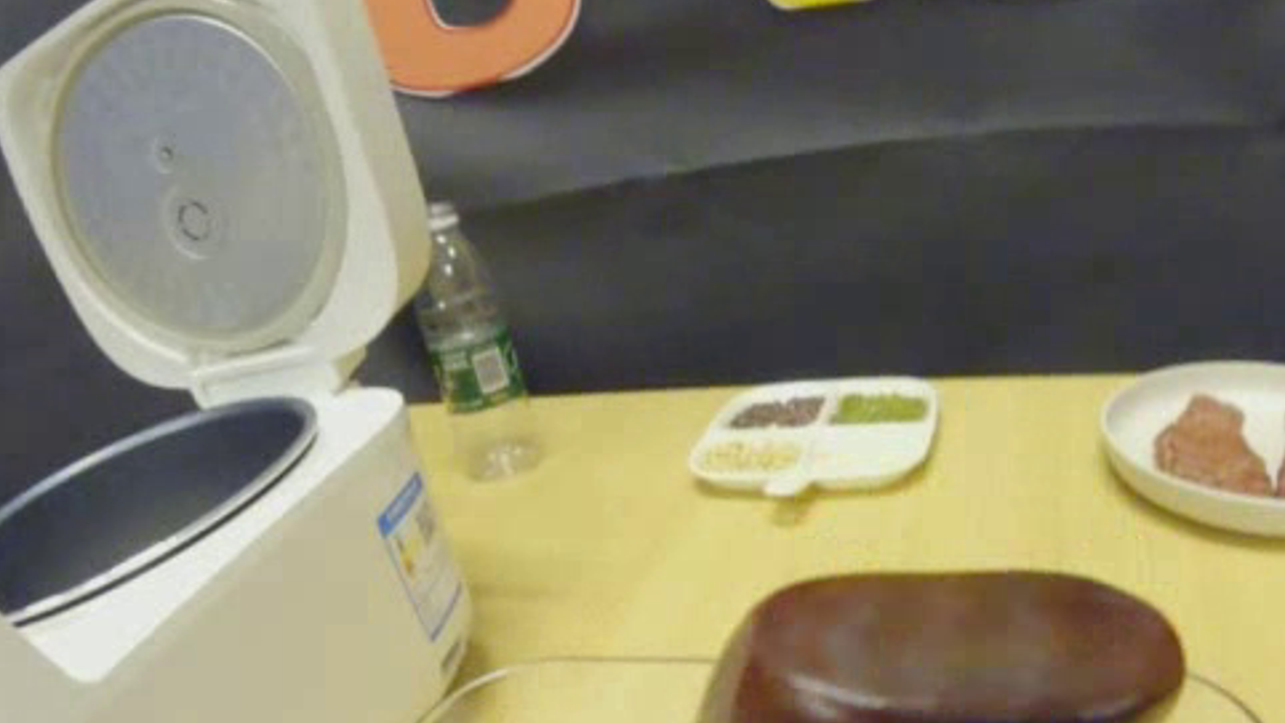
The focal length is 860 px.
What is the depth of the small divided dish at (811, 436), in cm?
57.2
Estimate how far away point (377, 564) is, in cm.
29.5
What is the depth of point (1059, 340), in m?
0.801
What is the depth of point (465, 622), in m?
0.361
